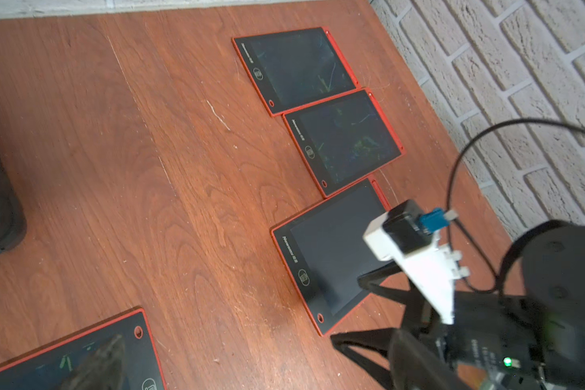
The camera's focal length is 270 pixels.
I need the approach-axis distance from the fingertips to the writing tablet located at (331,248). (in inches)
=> 10 in
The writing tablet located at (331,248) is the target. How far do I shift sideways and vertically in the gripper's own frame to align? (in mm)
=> Right: 100 mm and down: 159 mm
